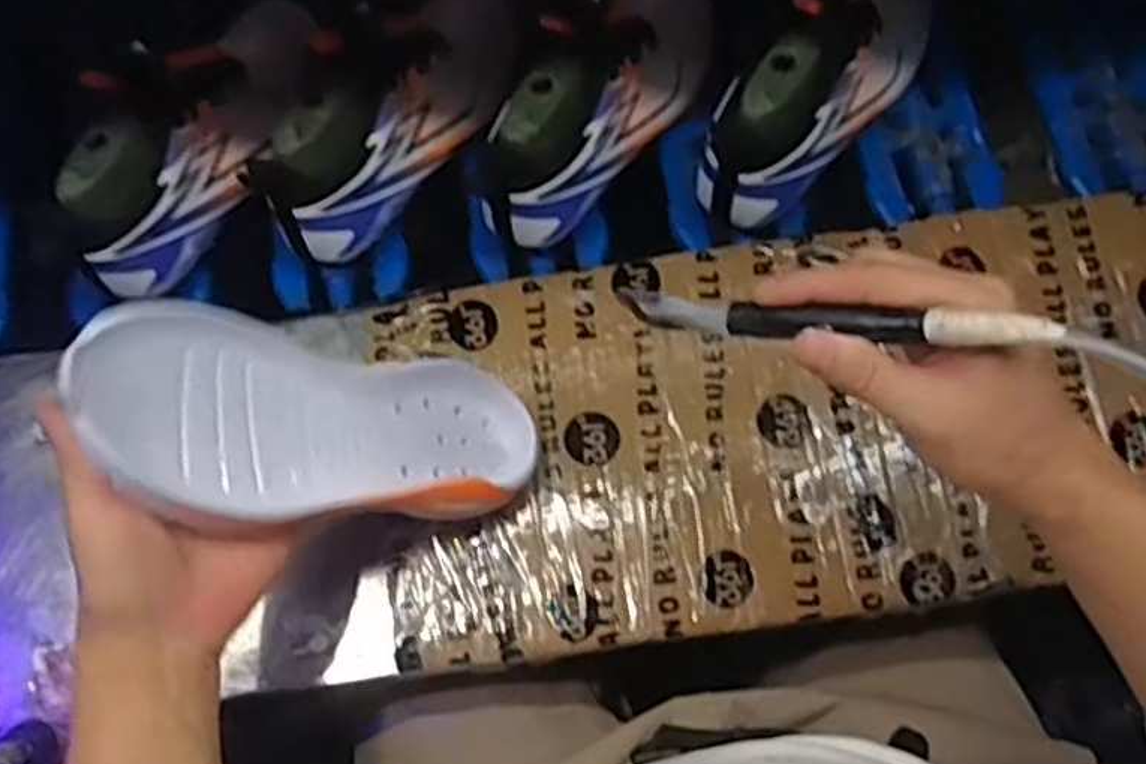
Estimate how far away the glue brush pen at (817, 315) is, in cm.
39.6
